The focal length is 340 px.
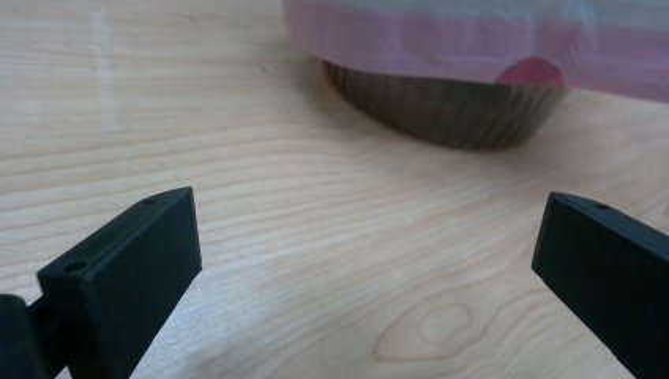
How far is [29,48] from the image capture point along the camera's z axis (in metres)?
0.20

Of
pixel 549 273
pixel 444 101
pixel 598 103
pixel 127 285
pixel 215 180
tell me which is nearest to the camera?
pixel 127 285

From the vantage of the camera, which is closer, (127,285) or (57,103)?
(127,285)

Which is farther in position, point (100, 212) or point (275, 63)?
point (275, 63)

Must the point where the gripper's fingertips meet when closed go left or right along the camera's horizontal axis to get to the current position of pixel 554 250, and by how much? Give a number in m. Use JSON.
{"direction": "right", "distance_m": 0.045}

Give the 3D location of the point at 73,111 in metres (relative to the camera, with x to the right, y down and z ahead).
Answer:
(-0.132, -0.040, 0.172)

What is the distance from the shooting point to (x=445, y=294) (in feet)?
0.46

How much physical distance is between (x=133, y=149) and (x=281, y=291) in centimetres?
10.1

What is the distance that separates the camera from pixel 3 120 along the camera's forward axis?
159mm

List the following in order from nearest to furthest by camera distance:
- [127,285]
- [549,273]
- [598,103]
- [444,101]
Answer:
[127,285] → [549,273] → [444,101] → [598,103]

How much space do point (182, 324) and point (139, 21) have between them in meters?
0.23

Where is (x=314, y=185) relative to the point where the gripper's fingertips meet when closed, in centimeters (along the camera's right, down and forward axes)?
(-1.9, -1.0, 5.5)

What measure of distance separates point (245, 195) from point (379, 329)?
8.1 centimetres

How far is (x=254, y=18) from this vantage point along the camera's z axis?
289mm

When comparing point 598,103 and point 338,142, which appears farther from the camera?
point 598,103

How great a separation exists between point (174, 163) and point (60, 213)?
0.157 feet

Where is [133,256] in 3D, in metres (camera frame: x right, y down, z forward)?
(-0.038, 0.013, 0.064)

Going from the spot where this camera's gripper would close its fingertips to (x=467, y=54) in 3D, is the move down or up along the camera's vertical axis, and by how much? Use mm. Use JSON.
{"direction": "up", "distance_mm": 68}

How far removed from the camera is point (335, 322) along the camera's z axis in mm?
123

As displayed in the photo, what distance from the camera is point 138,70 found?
0.21 metres

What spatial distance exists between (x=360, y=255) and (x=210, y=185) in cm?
7.5

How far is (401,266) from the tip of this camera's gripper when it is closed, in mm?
45

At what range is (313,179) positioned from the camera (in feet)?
0.56

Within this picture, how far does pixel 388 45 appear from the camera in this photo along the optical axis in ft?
0.53

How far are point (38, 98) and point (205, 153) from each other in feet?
0.30

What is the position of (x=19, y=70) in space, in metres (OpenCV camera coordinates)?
(-0.172, -0.065, 0.187)

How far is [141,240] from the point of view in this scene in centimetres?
6.6
